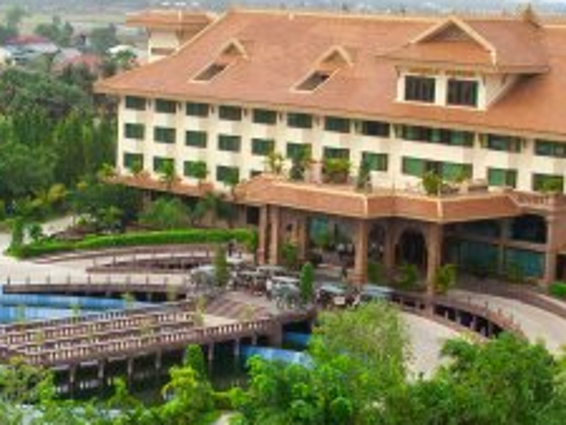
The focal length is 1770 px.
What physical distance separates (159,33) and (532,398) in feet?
172

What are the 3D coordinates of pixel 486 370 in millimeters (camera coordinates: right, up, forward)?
(3269, -2565, 29096)

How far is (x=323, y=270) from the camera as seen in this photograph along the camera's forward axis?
63.7 metres

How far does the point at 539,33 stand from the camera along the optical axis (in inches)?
2658

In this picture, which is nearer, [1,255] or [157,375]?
[157,375]

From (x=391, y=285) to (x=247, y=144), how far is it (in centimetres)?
1214

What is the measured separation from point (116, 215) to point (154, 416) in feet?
91.8

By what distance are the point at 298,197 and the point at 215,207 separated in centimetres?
1062

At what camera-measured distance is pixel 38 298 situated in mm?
60945

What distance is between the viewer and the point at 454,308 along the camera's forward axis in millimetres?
59468

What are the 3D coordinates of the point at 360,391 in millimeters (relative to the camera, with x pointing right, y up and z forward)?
(1240, -2886, 28866)

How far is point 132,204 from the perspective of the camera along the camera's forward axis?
74045 millimetres

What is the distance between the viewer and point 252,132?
232ft

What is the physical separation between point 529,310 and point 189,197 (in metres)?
18.6

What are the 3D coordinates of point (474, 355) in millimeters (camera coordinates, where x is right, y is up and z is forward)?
(3183, -2410, 30187)

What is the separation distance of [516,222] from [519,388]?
34254 millimetres

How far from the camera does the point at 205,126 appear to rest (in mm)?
72457

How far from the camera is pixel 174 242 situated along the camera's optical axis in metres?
69.3

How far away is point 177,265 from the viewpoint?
2607 inches
